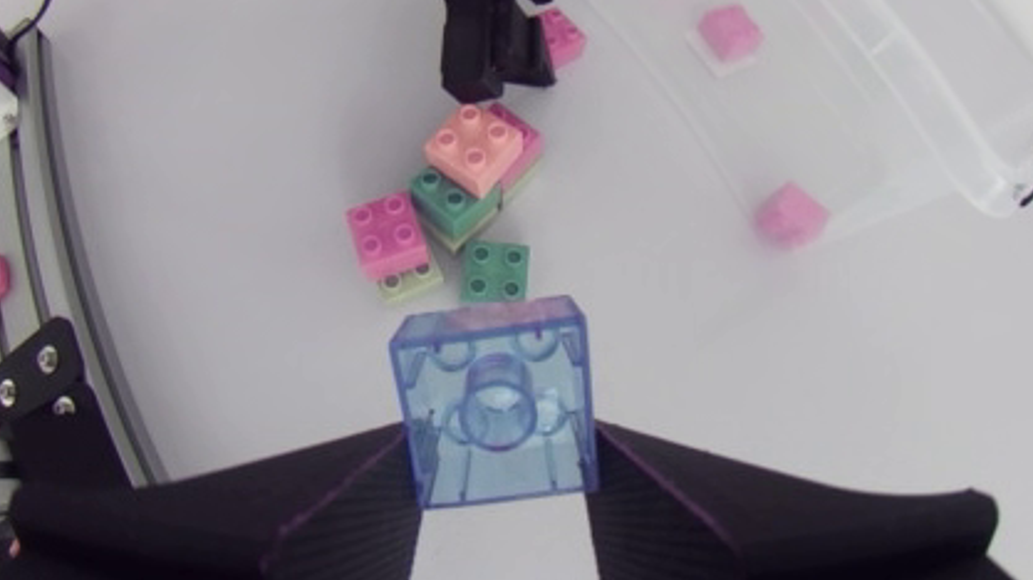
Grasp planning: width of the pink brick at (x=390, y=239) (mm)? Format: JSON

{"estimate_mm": 31}

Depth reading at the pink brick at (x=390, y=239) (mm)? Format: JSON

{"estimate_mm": 251}

